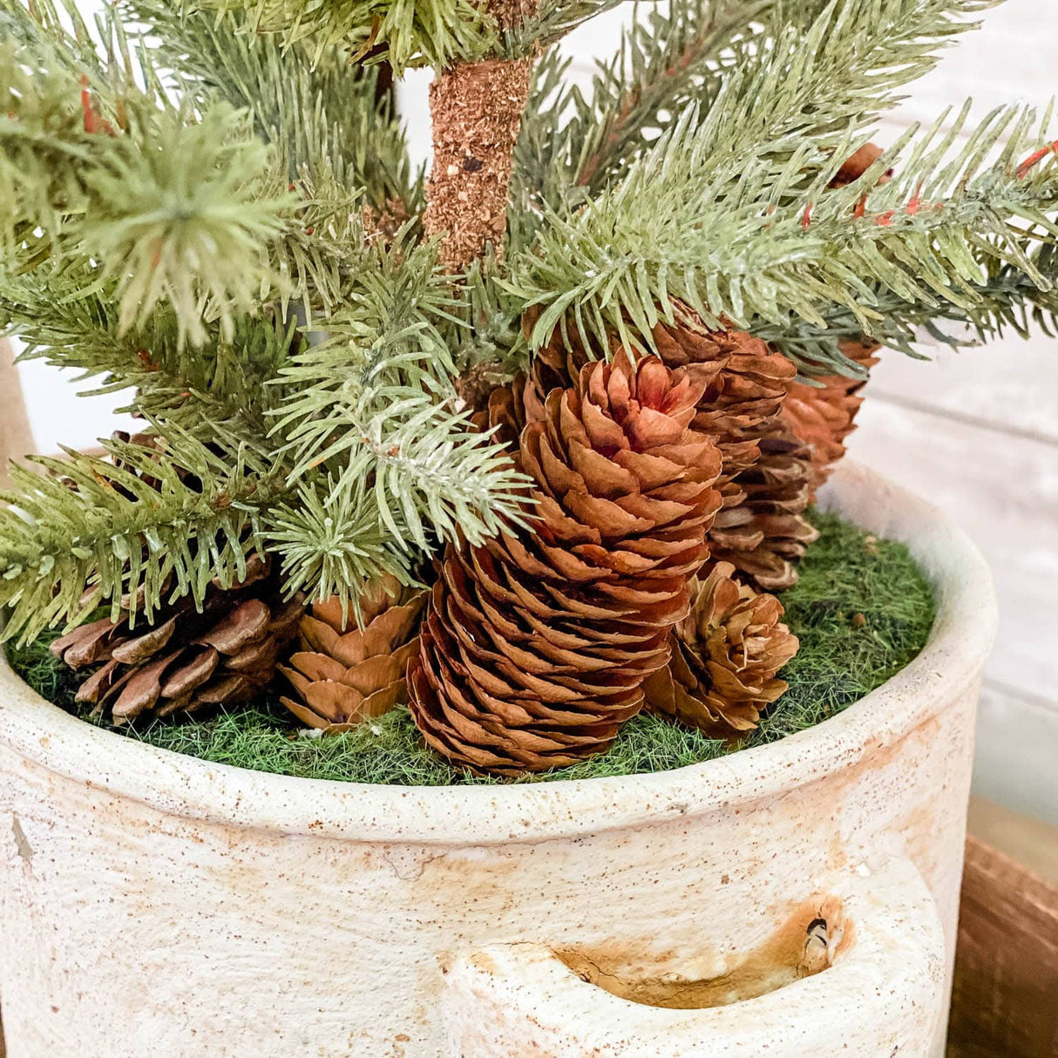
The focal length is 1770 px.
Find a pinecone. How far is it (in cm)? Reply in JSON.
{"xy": [570, 576], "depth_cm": 37.3}
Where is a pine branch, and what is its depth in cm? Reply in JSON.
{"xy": [396, 407], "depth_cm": 34.7}
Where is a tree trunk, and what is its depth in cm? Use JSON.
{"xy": [473, 156], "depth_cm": 40.0}
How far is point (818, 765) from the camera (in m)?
0.383
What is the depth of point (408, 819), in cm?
35.9
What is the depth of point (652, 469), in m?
0.365
